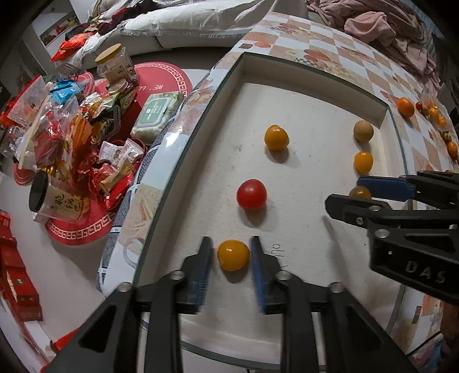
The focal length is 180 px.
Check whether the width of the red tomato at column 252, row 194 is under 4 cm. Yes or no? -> Yes
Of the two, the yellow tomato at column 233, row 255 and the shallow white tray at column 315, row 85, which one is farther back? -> The shallow white tray
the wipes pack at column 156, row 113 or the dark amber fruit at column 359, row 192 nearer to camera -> The dark amber fruit
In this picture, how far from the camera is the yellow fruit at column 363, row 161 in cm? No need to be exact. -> 13 cm
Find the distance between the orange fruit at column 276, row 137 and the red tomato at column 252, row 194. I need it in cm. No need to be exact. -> 6 cm
